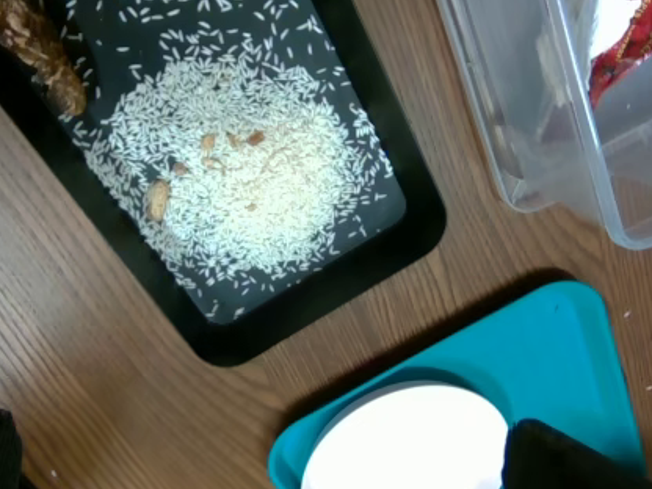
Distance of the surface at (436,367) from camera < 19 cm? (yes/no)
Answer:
no
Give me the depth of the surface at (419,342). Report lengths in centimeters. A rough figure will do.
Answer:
42
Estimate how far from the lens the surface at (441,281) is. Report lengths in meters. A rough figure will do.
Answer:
0.40
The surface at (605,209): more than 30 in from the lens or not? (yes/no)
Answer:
no
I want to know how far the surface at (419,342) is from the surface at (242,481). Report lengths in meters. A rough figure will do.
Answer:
0.19
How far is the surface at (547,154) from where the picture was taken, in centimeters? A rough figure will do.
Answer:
34
